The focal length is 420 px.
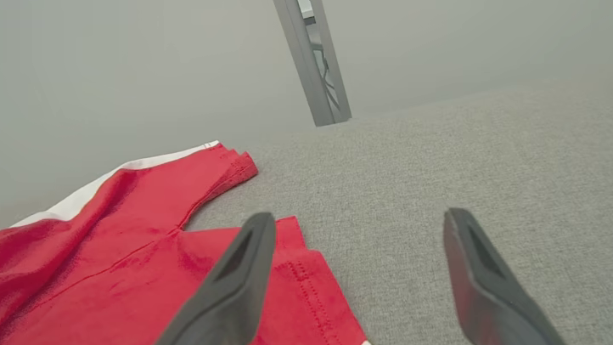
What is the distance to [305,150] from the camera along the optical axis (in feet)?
1.329

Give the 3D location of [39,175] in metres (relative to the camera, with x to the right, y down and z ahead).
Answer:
(-0.523, 0.006, 0.878)

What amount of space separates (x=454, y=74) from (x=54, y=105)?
2.304 ft

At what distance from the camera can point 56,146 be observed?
0.837 metres

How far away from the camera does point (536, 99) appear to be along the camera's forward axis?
366 mm

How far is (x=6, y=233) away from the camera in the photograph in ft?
1.102

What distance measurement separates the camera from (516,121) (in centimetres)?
33.9

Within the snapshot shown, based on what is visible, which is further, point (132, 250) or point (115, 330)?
point (132, 250)

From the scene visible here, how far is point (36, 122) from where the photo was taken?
81.8 cm

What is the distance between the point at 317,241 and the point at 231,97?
523 millimetres

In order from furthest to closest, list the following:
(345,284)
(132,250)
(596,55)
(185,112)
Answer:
(185,112)
(596,55)
(132,250)
(345,284)

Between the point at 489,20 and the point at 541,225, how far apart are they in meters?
0.494

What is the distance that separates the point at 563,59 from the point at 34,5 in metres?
0.845

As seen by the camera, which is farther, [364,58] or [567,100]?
[364,58]

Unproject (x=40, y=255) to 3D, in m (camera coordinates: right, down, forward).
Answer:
(-0.195, 0.061, 0.327)

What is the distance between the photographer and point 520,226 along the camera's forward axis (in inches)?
9.12

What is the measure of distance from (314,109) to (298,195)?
1.423 feet

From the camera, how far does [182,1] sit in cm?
67.9

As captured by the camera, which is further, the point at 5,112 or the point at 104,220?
the point at 5,112

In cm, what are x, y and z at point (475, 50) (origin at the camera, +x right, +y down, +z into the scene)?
(26.8, -19.5, 64.5)

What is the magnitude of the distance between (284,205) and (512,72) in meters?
0.516

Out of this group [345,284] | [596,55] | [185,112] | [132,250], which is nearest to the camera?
[345,284]

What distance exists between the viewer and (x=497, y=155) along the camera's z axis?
298 mm
